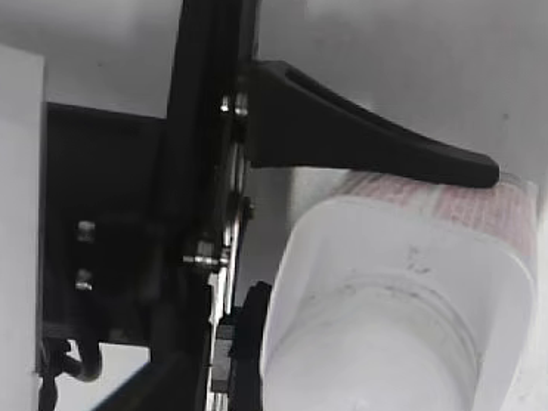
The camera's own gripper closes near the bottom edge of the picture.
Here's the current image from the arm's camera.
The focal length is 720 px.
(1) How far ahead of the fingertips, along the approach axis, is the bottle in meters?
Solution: 0.015 meters in the pointing direction.
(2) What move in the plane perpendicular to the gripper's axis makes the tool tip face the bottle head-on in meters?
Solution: Needs 0.005 meters right and 0.009 meters up to point at the bottle.
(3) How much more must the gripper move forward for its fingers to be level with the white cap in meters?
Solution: That'd be 0.007 meters.
